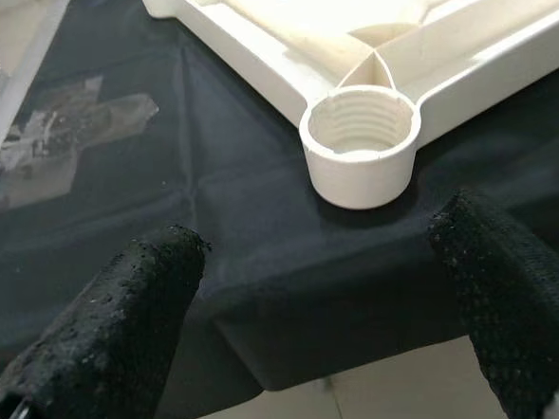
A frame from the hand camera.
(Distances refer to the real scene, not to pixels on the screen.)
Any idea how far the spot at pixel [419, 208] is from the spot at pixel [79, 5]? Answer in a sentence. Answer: Measured point to point, the spot at pixel [419, 208] and the spot at pixel [79, 5] are 50.4 cm apart.
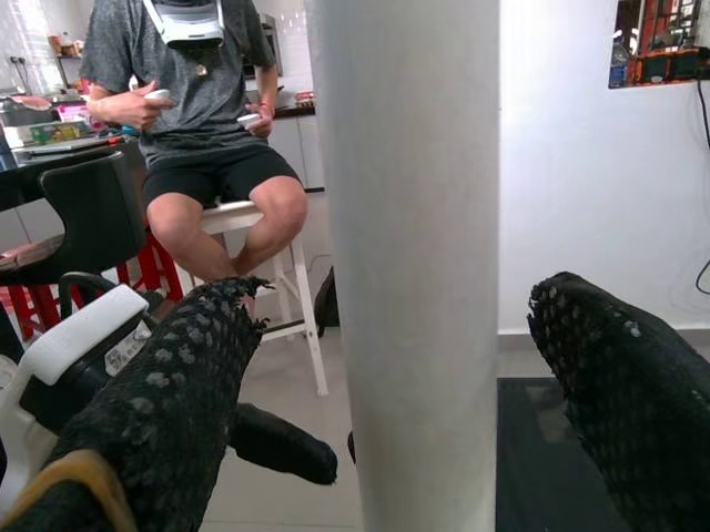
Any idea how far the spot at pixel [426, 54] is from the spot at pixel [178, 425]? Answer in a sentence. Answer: Measured point to point, the spot at pixel [426, 54] and the spot at pixel [178, 425] are 6.5 cm apart.
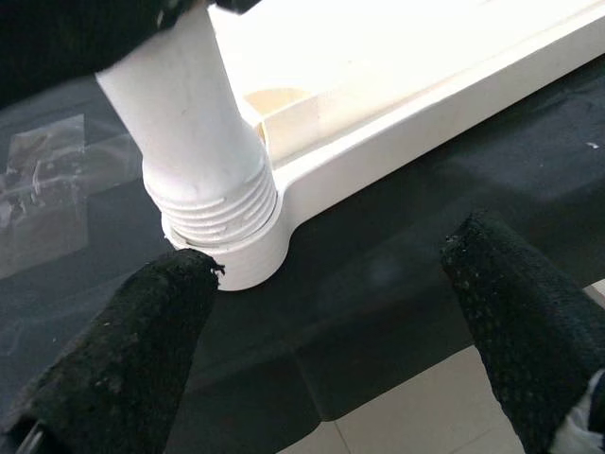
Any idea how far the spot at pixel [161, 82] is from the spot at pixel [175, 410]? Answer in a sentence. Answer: Measured point to point, the spot at pixel [161, 82] and the spot at pixel [175, 410] are 8.1 cm apart.
